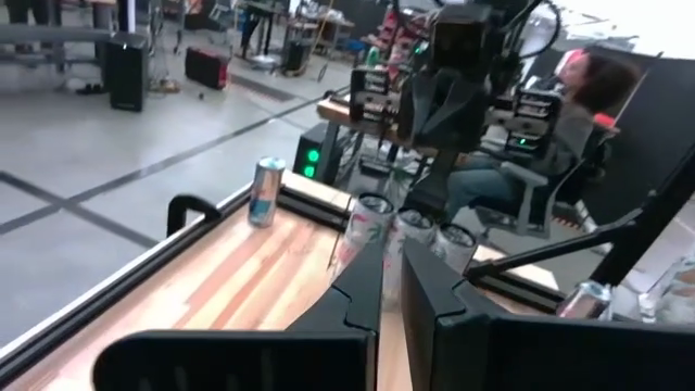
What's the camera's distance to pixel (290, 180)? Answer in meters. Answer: approximately 0.922 meters
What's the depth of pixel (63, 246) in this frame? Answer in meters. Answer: approximately 1.631 meters
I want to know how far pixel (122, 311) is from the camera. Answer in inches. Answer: approximately 18.4 inches
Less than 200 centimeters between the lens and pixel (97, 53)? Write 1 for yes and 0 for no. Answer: 0
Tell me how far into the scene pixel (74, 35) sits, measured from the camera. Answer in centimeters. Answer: approximately 295.6 centimeters
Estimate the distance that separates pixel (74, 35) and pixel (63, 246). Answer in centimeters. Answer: approximately 231.2 centimeters
